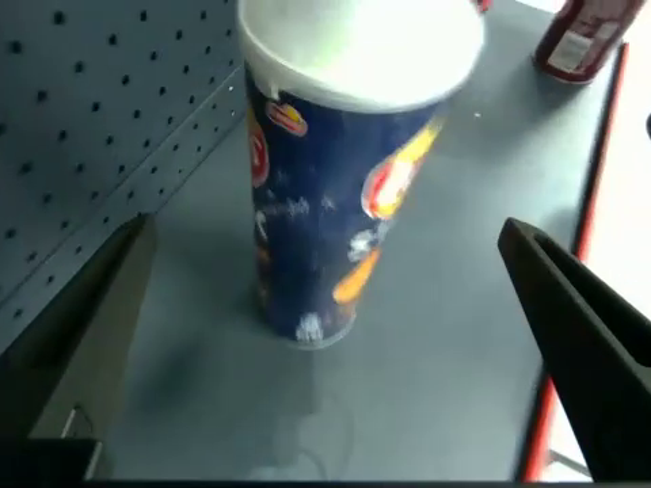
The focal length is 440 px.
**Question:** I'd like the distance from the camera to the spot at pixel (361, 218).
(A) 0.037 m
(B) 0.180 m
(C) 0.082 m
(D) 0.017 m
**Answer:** (B)

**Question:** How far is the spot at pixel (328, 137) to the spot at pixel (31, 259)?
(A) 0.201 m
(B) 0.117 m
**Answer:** (A)

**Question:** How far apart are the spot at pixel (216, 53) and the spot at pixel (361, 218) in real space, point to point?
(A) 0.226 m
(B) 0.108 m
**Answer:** (A)

